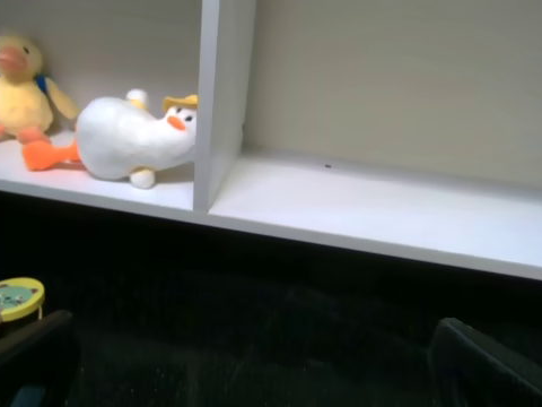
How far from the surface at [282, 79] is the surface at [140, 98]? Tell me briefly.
Around 165 millimetres.
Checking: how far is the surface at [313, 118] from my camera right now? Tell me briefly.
446 millimetres from the camera.
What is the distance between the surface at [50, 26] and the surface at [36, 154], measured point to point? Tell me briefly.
It's about 172 millimetres.
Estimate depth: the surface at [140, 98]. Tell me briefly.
About 352 millimetres.
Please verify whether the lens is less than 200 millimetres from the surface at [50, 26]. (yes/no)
No.
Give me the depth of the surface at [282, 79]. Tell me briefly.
Its depth is about 430 millimetres.
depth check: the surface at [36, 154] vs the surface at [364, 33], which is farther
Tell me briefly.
The surface at [364, 33] is the more distant one.
